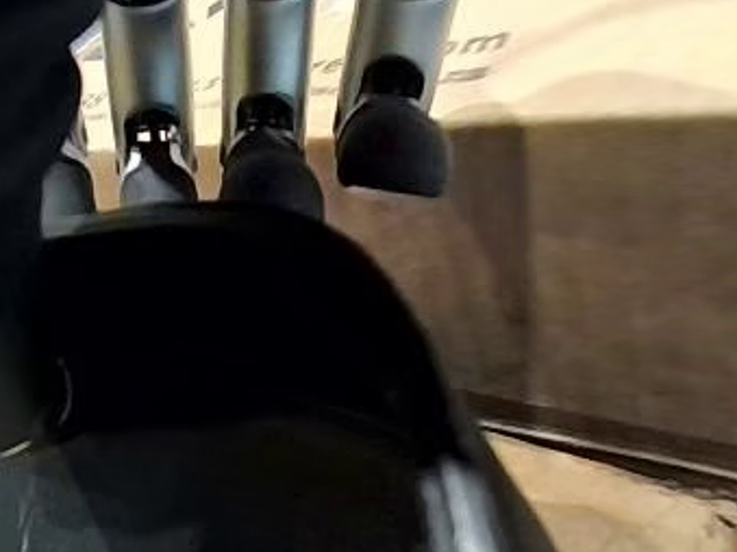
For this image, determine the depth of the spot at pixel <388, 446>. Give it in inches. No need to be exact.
~4 in
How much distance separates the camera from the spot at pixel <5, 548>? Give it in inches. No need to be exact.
~4 in
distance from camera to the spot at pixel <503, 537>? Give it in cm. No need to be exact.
~9 cm
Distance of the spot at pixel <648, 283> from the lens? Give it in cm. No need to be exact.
~17 cm
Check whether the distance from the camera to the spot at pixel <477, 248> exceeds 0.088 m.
yes
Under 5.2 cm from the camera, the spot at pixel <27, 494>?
no
